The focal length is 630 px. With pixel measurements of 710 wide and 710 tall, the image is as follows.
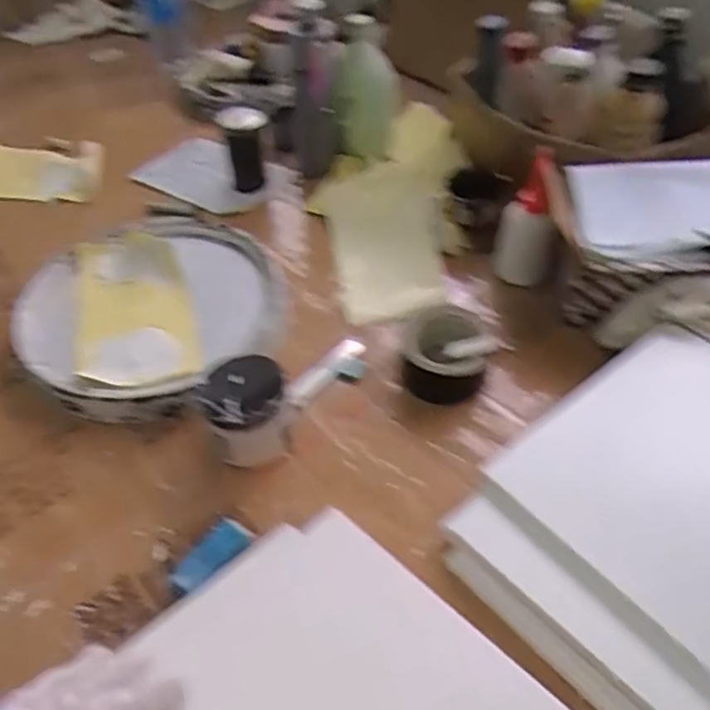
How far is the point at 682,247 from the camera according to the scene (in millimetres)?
606

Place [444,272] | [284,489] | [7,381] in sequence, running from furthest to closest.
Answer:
[444,272] → [7,381] → [284,489]

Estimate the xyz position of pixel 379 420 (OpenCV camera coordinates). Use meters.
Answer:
(0.025, 0.066, 0.633)

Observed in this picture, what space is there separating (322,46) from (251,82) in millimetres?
350

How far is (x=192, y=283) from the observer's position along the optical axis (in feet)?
2.451

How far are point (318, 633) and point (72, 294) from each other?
1.665 ft

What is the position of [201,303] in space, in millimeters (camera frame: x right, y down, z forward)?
(-181, -61, 738)

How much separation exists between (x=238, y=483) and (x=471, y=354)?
26.2 centimetres

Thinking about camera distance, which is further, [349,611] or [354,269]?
[354,269]

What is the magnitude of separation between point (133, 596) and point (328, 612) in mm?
215

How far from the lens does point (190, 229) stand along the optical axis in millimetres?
777

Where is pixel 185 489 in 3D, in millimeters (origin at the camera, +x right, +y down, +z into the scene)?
(-161, 128, 598)

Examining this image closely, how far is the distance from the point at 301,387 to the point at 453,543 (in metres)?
0.225

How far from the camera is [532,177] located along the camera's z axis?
0.683 metres

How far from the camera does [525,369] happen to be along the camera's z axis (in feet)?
2.475

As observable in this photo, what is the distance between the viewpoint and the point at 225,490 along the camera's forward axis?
0.599 metres

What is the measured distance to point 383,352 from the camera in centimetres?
68.8

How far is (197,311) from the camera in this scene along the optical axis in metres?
0.733

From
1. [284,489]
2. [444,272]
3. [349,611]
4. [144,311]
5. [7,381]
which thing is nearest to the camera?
[349,611]

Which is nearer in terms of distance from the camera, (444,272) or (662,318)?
(662,318)

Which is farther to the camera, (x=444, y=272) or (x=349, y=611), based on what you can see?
(x=444, y=272)

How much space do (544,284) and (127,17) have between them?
2.951 feet

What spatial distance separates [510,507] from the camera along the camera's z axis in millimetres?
530
